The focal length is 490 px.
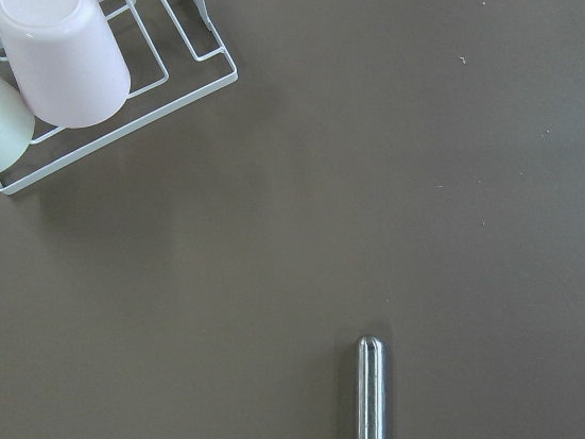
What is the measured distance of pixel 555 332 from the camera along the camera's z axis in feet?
1.371

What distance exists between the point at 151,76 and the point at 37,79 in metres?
0.149

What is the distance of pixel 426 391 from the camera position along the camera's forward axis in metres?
0.405

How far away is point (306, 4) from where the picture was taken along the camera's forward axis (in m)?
0.465

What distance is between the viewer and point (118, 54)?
1.108 ft

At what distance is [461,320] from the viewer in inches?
16.40

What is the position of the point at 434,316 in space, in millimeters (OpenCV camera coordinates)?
(120, 81, 416)

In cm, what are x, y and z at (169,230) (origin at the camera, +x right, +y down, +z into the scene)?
(-10.5, 0.9, 42.1)

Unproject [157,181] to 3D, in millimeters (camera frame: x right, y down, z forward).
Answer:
(-117, -33, 429)

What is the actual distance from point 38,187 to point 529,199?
42.8 cm

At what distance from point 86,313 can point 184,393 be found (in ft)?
0.342

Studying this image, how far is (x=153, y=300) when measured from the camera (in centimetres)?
41.0

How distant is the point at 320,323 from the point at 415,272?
9.3 centimetres

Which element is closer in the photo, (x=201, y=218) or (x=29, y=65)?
(x=29, y=65)

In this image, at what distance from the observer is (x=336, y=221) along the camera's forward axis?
0.428 m

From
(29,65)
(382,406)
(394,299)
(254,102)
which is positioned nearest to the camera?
(29,65)

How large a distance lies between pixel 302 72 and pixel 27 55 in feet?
0.769

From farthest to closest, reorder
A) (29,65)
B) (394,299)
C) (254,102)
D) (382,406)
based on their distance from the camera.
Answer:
(254,102) > (394,299) > (382,406) > (29,65)

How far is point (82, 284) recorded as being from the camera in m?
0.410

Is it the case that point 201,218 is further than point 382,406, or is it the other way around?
point 201,218

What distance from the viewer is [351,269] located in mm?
421

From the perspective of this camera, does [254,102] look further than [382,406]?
Yes

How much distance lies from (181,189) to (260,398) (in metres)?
0.186
